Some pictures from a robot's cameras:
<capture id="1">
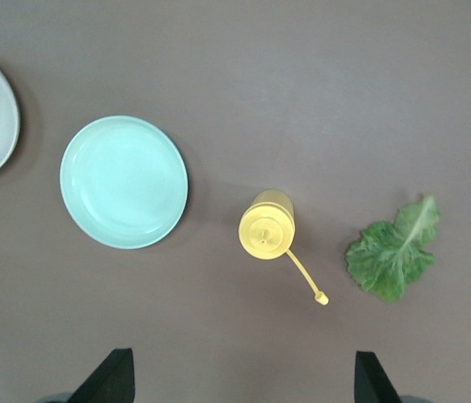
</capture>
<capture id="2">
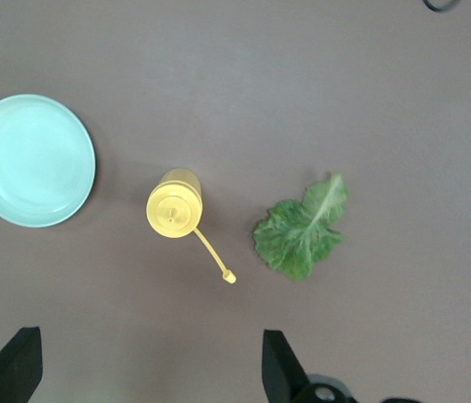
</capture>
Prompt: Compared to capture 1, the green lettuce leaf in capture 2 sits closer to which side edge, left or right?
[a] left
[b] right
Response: a

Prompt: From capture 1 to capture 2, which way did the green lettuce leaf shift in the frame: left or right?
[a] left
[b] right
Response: a

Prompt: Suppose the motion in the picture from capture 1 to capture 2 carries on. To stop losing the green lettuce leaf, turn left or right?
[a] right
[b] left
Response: b

